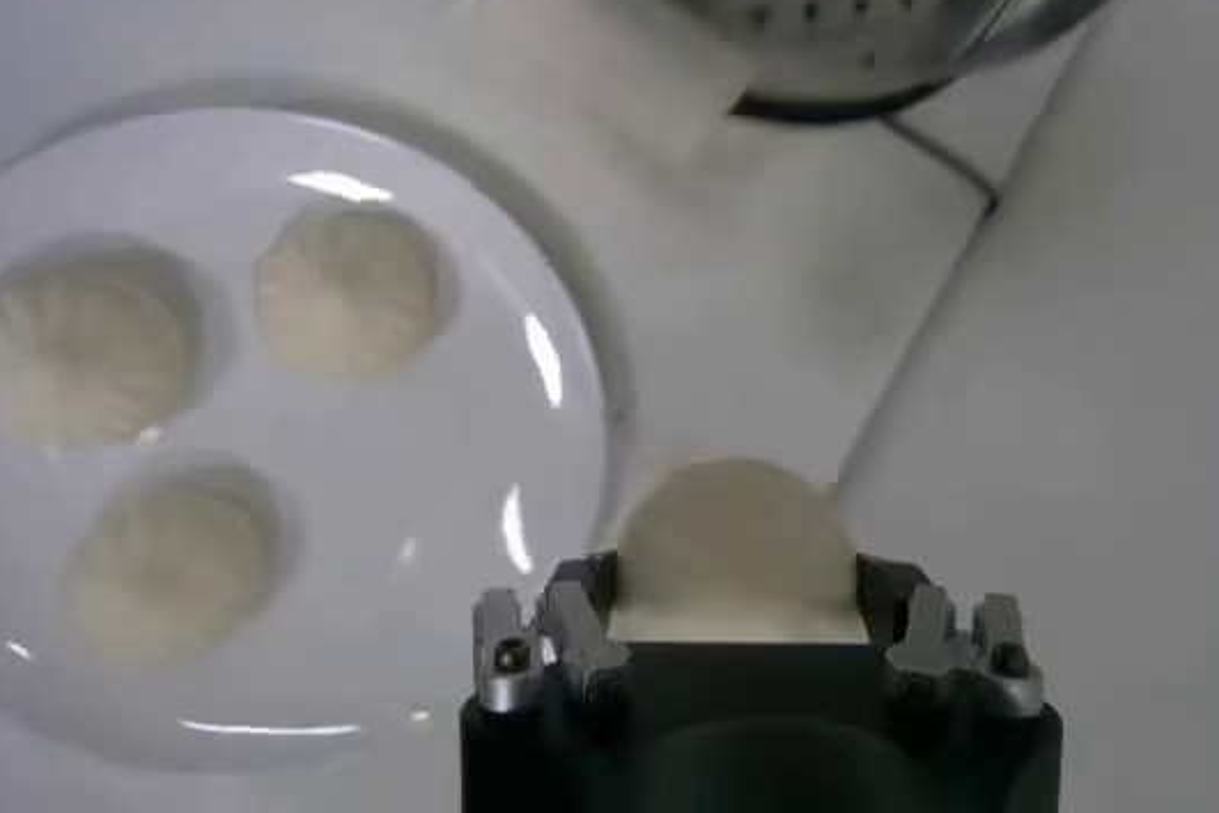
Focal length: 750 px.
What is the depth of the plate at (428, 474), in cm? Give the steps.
True size ≈ 34.3 cm
Edges: (282, 113), (282, 763)
Size in the image = 763 - 113 = 650 px
Depth = focal length * true size / size in the image = 750 * 34.3 / 650 = 39.6 cm
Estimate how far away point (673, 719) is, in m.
0.144
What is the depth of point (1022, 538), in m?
0.477
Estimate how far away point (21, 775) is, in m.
0.367
